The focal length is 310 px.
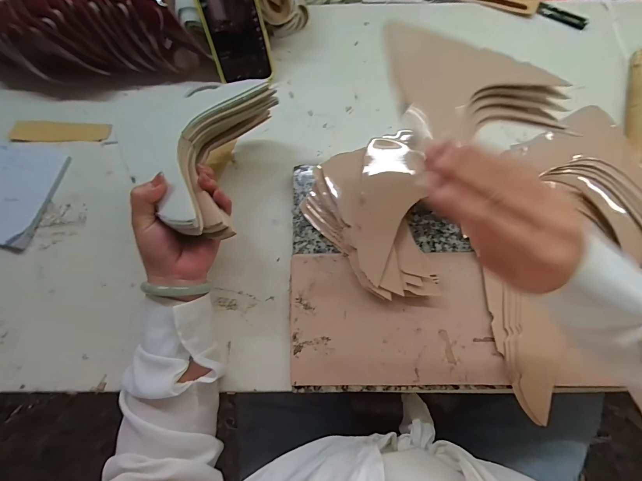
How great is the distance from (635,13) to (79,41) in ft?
2.779

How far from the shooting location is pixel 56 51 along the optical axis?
0.410m

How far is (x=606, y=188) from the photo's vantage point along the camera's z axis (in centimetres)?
36.9

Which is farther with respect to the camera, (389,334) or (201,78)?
(201,78)

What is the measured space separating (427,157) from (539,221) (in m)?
0.076

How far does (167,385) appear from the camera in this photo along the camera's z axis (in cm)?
30.0

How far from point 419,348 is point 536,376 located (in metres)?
0.120

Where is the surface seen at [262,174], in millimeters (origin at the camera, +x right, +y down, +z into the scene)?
(-82, -93, 437)

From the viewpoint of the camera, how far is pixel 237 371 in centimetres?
36.9

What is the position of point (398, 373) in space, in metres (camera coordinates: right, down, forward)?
(0.085, 0.145, 0.337)

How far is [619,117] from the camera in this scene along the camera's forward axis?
45.2 centimetres

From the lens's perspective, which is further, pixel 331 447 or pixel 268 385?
pixel 268 385

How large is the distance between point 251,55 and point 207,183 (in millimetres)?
250

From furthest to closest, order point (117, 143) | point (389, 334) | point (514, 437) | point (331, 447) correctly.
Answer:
point (117, 143), point (514, 437), point (389, 334), point (331, 447)

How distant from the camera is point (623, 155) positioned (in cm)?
39.1

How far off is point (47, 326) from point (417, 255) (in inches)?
19.23

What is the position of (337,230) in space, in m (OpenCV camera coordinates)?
(0.020, -0.012, 0.374)

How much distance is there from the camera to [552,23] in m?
0.509

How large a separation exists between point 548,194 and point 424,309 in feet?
0.645

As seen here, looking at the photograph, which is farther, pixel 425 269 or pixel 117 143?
pixel 117 143

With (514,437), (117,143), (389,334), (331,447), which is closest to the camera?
(331,447)

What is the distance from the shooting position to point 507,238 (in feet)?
0.608

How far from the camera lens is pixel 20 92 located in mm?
435
